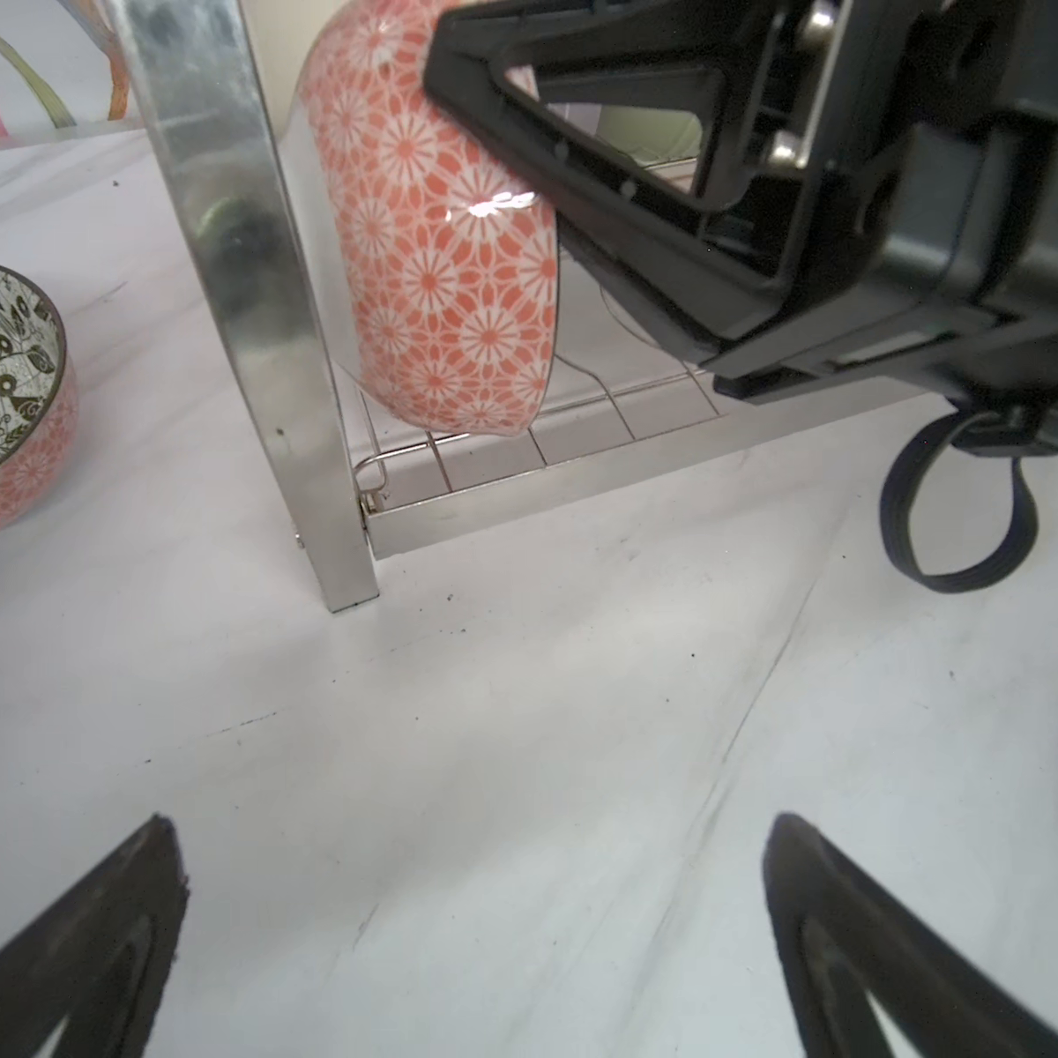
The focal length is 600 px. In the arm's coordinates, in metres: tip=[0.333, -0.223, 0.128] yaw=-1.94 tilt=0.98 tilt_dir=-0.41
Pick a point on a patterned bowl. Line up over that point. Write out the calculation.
Patterned bowl: at (443, 274)
Going straight down, the gripper lands at: (448, 867)
Gap right in the image ≈ -0.008 m
Gap up in the image ≈ 0.103 m
Image right, in the arm's axes = (cos(yaw), sin(yaw)) = (cos(-1.94), sin(-1.94)) = (-0.361, -0.933)
Image up, in the arm's axes = (-sin(yaw), cos(yaw)) = (0.933, -0.361)
Move = gap right × image right + gap up × image up = -0.008 × (-0.361, -0.933) + 0.103 × (0.933, -0.361) = (0.099, -0.030) m
Target = tip + move = (0.333, -0.223) + (0.099, -0.030) = (0.432, -0.253) m
Distance to move = √(0.099² + (-0.030)²) = 0.103 m
Lined up before moving (within 0.02 m)? 0.103 ≥ 0.02, so no
